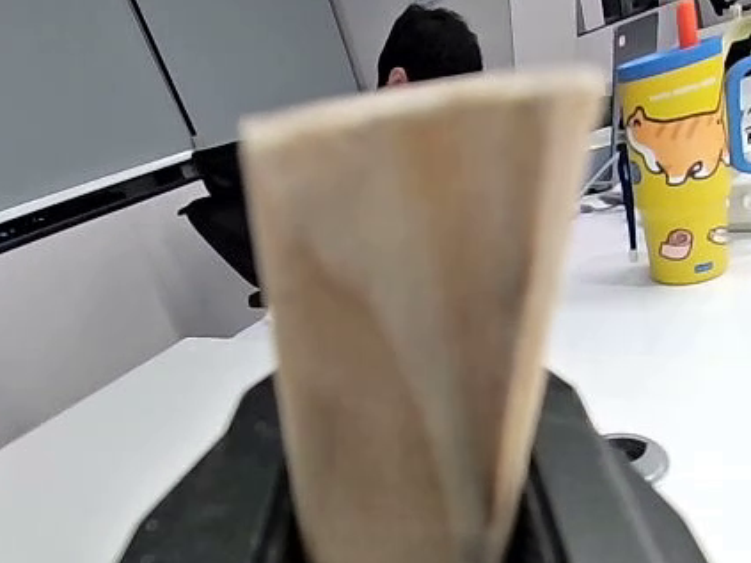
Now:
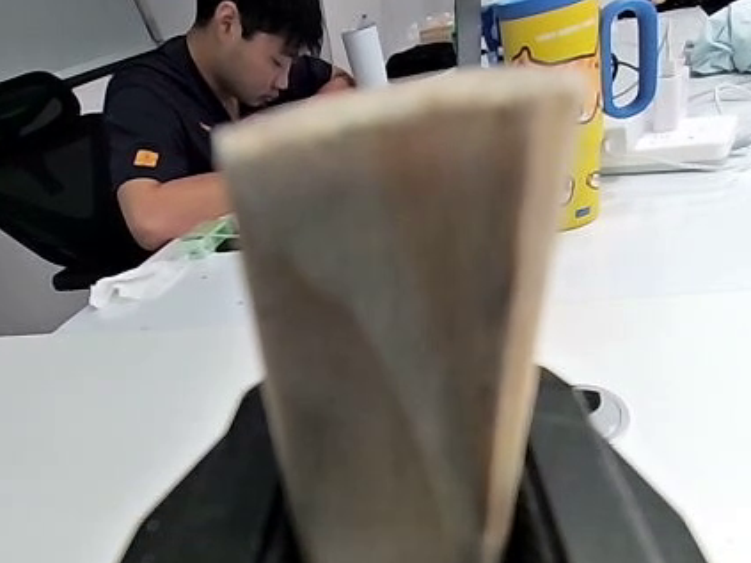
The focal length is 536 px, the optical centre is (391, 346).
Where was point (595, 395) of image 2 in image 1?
[641, 444]
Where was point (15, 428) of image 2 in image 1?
[186, 406]
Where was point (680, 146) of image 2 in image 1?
out of view
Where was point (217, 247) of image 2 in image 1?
hidden
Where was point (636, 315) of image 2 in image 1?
[724, 373]
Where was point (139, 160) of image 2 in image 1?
hidden
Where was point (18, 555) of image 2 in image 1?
[163, 496]
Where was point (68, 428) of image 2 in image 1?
[219, 411]
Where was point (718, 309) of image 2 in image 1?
out of view
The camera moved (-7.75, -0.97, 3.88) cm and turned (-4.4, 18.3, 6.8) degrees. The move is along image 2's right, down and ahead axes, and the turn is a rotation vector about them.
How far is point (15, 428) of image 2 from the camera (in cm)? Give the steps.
Match in image 1: (186, 406)
Lens distortion: small
Corrected for the turn = (186, 406) rotated by (4.4, -18.3, -6.8) degrees = (-35, 412)
Disparity in x = -35 - 15 = -50 px
Pixels from centre = -35 - 391 = -426 px
Depth = (focal length * move right - pixels from centre * move ahead) / disparity = (536 * (-7.75) - (-426) * 3.88) / (-50) = (-4154 - (-1652.88)) / (-50) = -2501.12 / (-50) = 50.0 cm
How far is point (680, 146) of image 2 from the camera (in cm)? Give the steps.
Match in image 1: out of view, so can't triangulate
Depth ~ 55.9 cm
